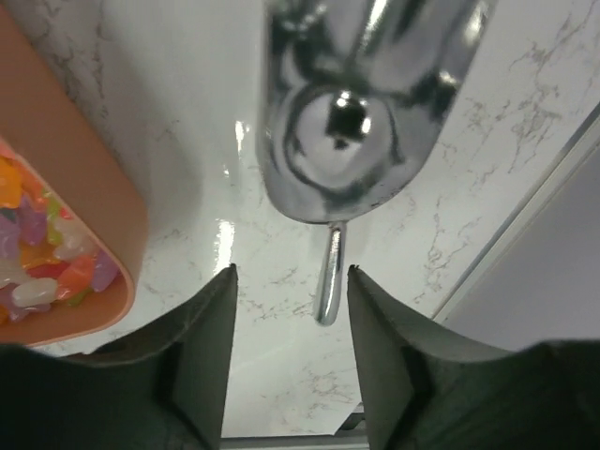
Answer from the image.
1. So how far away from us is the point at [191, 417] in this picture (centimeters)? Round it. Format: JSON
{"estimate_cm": 8}
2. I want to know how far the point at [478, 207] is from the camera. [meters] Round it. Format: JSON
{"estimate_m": 0.19}
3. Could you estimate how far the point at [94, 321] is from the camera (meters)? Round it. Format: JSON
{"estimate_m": 0.16}
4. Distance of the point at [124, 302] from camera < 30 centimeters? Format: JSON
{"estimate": true}
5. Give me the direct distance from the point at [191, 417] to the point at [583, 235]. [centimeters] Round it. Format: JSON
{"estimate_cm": 21}
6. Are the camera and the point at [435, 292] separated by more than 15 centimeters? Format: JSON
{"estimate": true}
